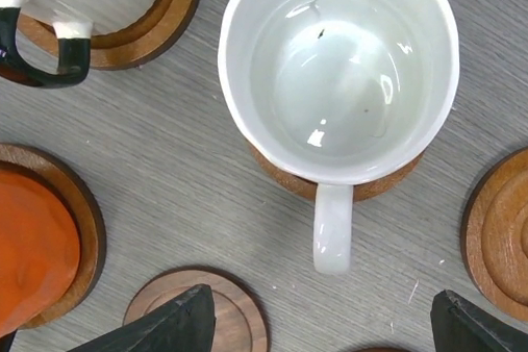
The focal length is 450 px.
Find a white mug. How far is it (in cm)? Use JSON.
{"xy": [337, 81], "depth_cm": 24.4}
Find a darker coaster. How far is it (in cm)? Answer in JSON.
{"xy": [233, 340], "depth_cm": 27.5}
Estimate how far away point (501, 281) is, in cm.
27.0
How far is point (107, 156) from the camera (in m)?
0.260
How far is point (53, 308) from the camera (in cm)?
26.3
